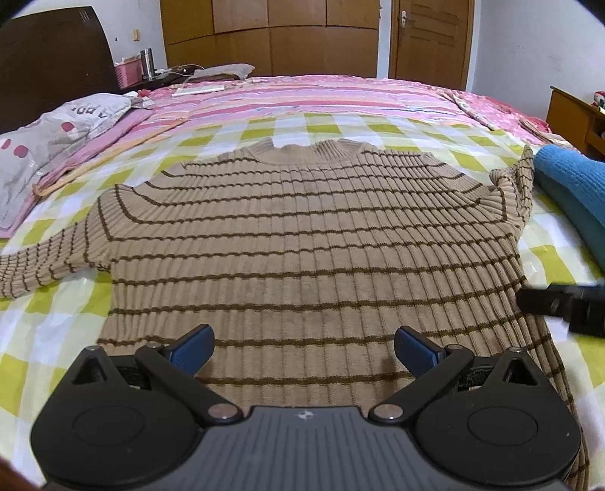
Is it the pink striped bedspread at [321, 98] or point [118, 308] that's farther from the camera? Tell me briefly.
Looks like the pink striped bedspread at [321, 98].

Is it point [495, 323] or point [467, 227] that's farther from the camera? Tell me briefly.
Looks like point [467, 227].

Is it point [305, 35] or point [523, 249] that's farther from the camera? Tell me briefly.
Looks like point [305, 35].

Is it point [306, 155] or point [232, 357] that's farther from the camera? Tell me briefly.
Looks like point [306, 155].

